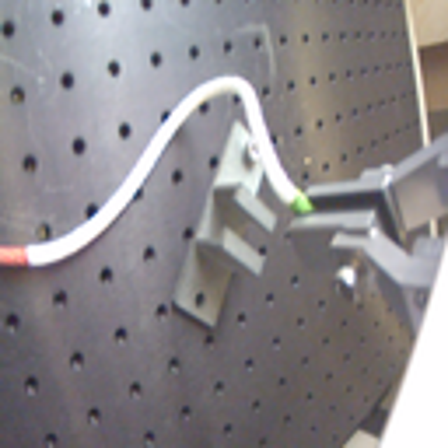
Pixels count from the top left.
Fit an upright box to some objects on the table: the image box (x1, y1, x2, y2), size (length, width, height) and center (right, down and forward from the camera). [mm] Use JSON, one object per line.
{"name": "gray metal bracket", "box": [175, 122, 276, 326], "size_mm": [88, 31, 30], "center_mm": [6, 1, 204]}

